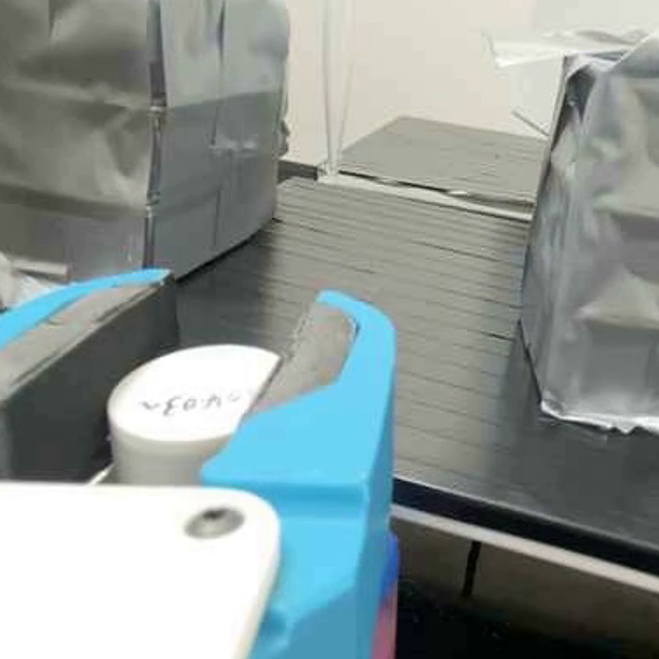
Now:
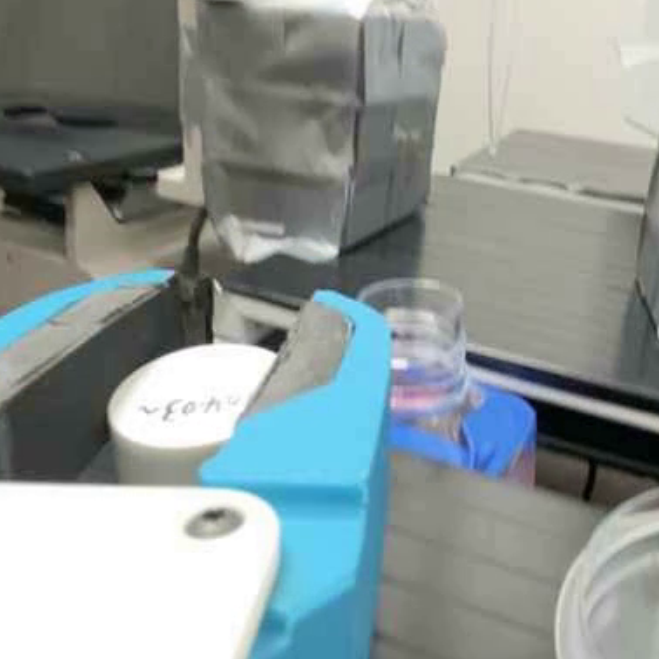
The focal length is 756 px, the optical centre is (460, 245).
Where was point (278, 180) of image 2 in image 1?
[54, 206]
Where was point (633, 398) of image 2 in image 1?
[508, 517]
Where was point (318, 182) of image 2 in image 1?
[107, 209]
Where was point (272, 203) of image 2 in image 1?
[50, 235]
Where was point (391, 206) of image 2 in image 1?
[221, 232]
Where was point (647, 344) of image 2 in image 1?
[529, 417]
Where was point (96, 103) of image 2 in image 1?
out of view
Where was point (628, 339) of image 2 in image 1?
[507, 409]
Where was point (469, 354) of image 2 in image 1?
hidden
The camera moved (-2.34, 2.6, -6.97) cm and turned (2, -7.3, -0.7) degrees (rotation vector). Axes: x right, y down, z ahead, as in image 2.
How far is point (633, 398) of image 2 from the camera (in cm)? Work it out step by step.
Same point in image 1: (508, 517)
Lens distortion: small
Corrected for the turn = (508, 517) rotated by (-2, 7.3, 0.7) degrees = (604, 553)
Parallax in y = 553 - 398 = 155 px
Pixels from centre = 553 - 245 = 308 px
Depth = (focal length * move down - pixels from centre * move ahead) / parallax = (756 * 2.6 - 308 * (-6.97)) / 155 = (1965.6 - (-2146.76)) / 155 = 4112.36 / 155 = 26.5 cm
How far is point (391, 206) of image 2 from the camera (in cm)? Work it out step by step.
Same point in image 1: (221, 232)
Lens distortion: small
Corrected for the turn = (221, 232) rotated by (-2, 7.3, 0.7) degrees = (323, 256)
Parallax in x = 323 - 391 = -68 px
Pixels from centre = 323 - 460 = -137 px
Depth = (focal length * move right - pixels from centre * move ahead) / parallax = (756 * (-2.34) - (-137) * (-6.97)) / (-68) = (-1769.04 - 954.89) / (-68) = -2723.93 / (-68) = 40.1 cm
